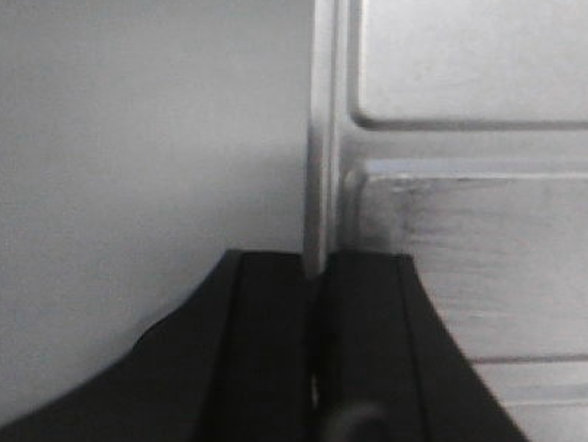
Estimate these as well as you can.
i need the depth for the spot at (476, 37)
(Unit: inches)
4.5 inches

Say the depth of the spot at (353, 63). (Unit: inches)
4.7 inches

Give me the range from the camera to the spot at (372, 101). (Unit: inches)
4.7 inches

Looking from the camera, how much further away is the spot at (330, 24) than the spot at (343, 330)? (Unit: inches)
1.1 inches

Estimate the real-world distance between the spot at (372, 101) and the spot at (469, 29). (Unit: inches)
0.8 inches

